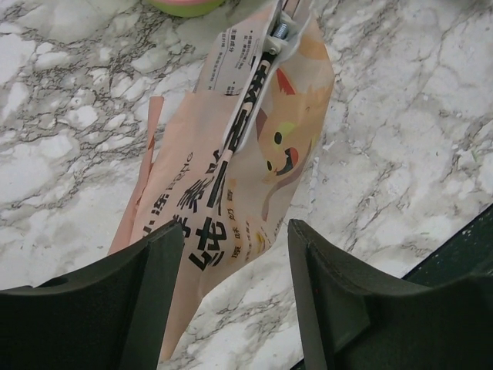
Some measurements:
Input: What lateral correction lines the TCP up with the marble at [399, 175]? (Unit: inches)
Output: 7.2 inches right
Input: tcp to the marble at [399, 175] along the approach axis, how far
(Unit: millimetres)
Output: about 152 millimetres
